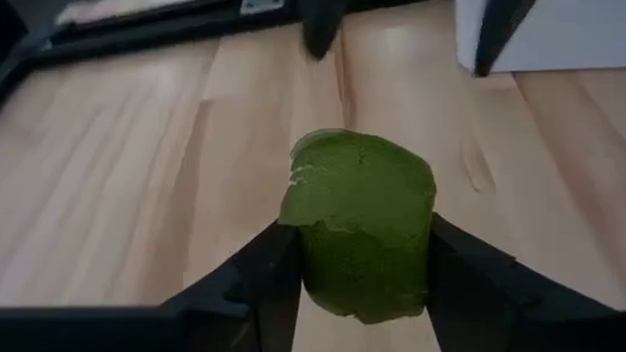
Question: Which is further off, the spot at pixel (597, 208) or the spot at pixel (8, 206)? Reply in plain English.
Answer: The spot at pixel (8, 206), by depth.

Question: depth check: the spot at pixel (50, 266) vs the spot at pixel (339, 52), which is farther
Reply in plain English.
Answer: Probably the spot at pixel (339, 52).

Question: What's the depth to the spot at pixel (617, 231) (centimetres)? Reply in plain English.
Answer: Its depth is about 21.0 cm.

